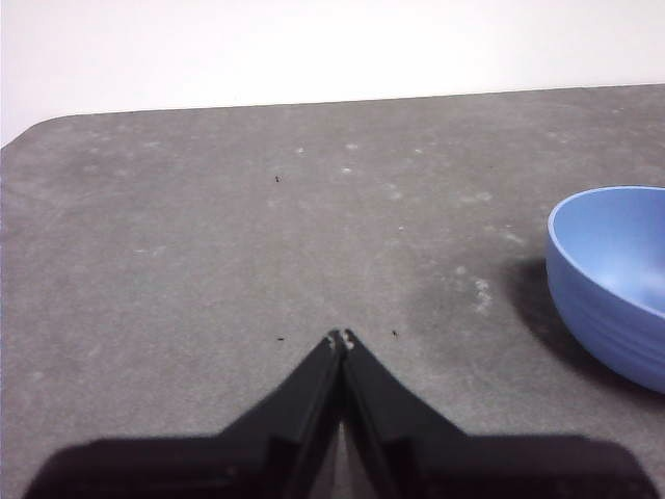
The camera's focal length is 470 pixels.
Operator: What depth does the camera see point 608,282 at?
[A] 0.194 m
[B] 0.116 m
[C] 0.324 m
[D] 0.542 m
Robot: [C] 0.324 m
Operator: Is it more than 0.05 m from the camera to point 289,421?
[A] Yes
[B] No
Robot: [A] Yes
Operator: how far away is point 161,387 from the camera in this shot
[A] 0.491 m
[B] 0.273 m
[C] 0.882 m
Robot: [B] 0.273 m
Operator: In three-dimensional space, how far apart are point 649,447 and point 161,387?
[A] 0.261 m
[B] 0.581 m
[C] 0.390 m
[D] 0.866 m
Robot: [A] 0.261 m
